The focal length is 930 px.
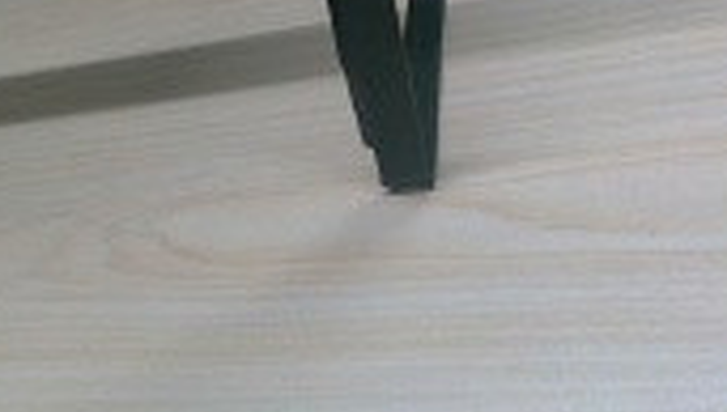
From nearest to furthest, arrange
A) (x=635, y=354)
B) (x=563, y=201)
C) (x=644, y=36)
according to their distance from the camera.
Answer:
(x=635, y=354)
(x=563, y=201)
(x=644, y=36)

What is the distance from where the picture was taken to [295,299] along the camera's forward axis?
29.0cm

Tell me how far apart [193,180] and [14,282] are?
7.8 cm

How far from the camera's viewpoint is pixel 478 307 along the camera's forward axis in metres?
0.273

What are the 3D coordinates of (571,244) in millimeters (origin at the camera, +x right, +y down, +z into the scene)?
(61, 11, 289)

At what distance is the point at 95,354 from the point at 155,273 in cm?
3.9

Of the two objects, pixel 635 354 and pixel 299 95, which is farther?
pixel 299 95

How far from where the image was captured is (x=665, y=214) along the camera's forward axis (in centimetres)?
29.2

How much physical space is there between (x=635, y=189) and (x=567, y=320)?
6.4 cm

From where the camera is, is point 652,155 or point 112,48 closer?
point 652,155

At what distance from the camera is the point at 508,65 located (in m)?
0.387

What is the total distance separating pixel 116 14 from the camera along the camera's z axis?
533 millimetres

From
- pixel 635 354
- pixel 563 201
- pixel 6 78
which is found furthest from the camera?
pixel 6 78

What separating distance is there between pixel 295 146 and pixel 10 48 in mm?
244

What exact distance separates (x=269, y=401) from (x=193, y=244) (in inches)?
3.34

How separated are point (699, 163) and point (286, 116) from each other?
16.1 cm

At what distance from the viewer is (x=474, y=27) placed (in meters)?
0.422

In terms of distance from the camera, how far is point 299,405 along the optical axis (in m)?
0.254

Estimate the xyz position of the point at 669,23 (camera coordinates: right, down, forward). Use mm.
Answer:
(125, -76, 391)

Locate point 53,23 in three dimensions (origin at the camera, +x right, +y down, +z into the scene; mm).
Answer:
(-189, -111, 540)

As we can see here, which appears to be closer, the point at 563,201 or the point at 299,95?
the point at 563,201

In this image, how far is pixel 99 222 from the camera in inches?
13.58

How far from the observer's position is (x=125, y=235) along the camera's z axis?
1.098 feet
